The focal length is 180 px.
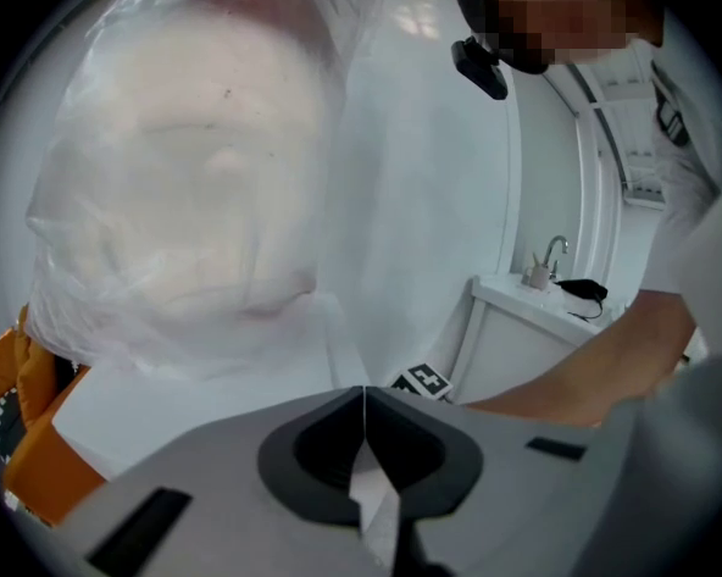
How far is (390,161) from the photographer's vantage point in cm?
44.0

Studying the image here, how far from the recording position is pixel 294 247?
44.2 centimetres

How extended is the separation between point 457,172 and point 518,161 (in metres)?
0.379

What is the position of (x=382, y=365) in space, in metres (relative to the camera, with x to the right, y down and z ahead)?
(0.076, 0.277, 0.626)

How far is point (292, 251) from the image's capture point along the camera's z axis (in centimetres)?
44.3

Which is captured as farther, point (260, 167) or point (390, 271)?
point (390, 271)

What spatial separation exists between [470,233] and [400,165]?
0.324m

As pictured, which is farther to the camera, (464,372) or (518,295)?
(464,372)

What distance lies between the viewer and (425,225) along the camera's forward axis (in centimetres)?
51.4

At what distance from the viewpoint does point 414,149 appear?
0.442m

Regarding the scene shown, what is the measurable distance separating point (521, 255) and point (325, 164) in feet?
3.359

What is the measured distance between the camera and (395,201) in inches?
18.76

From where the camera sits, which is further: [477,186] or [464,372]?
[464,372]

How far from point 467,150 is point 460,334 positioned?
685 mm

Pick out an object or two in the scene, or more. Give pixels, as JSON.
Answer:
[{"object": "bottle", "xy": [185, 193]}]

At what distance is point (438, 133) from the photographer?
439 millimetres

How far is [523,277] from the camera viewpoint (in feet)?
2.219

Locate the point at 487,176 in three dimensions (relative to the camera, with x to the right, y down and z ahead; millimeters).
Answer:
(440, -402, 515)
